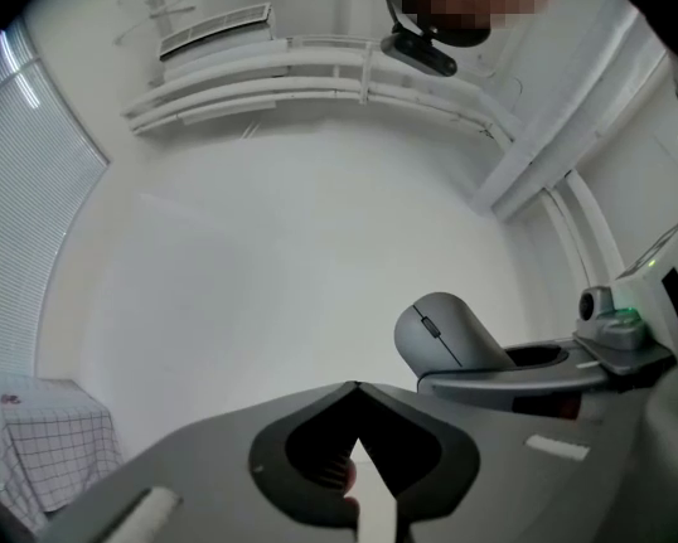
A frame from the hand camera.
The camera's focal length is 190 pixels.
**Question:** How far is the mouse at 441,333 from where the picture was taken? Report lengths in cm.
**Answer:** About 11.1 cm.

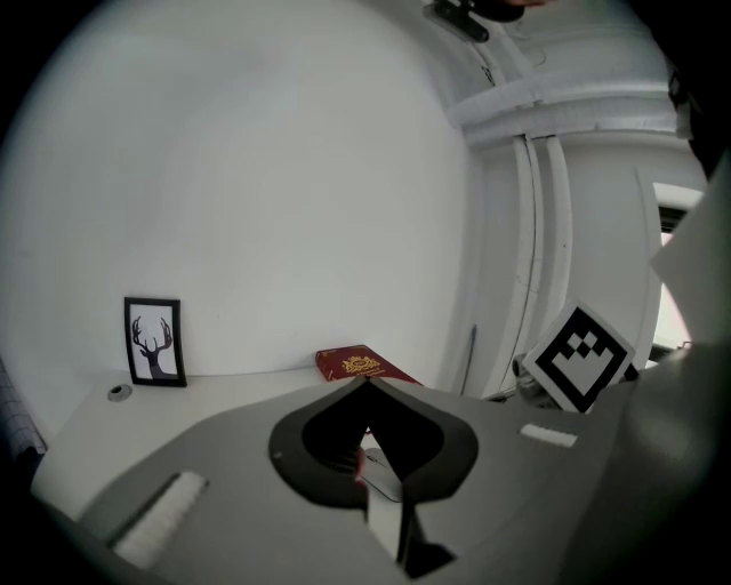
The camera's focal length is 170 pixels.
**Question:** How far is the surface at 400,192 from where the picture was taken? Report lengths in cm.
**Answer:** About 59.4 cm.

